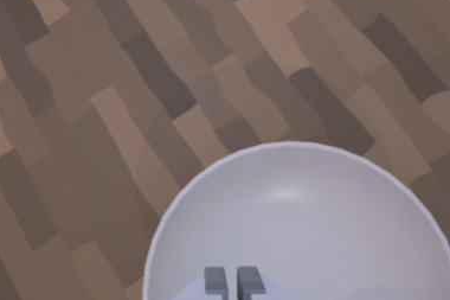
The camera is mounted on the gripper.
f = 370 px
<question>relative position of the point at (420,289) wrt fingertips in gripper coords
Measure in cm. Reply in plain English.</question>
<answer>The point at (420,289) is 12.7 centimetres right, 5.7 centimetres down and 10.9 centimetres forward.</answer>
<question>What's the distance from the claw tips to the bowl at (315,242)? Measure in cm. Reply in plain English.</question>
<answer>16.4 centimetres.</answer>
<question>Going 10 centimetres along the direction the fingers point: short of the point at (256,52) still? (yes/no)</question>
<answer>yes</answer>
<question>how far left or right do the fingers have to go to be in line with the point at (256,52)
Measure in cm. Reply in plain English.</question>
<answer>I'd say 3.7 centimetres right.</answer>
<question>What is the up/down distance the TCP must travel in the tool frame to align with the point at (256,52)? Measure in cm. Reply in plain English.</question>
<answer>A correction of 9.6 centimetres up.</answer>
